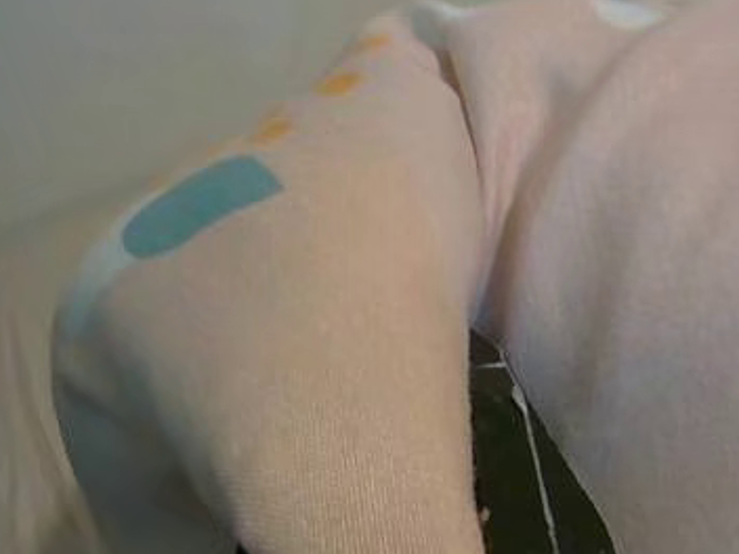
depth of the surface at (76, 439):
10 centimeters
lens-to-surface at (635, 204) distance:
10 centimeters
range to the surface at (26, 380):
73 centimeters
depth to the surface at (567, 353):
9 centimeters
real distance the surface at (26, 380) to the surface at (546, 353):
72 centimeters
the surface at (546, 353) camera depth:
9 centimeters
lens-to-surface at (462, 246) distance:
9 centimeters
